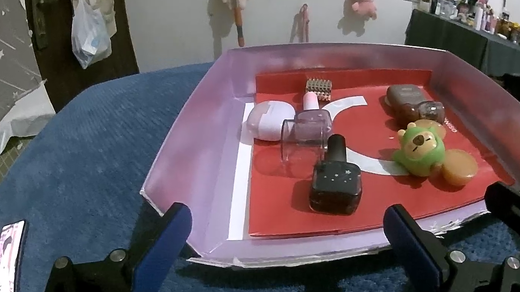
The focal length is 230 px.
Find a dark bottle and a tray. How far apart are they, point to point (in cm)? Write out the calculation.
Dark bottle: pixel (335, 181), depth ≈ 15.1 cm
Tray: pixel (182, 140), depth ≈ 13.9 cm
Gap across the image ≈ 10.3 cm
Depth gap = 15.1 - 13.9 = 1.2 cm
Straight-line distance = √(gap across the image² + depth gap²) = √(10.3² + 1.2²) = 10.4 cm
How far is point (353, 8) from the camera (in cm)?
115.4
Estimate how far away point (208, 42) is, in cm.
125.3
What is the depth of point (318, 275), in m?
0.123
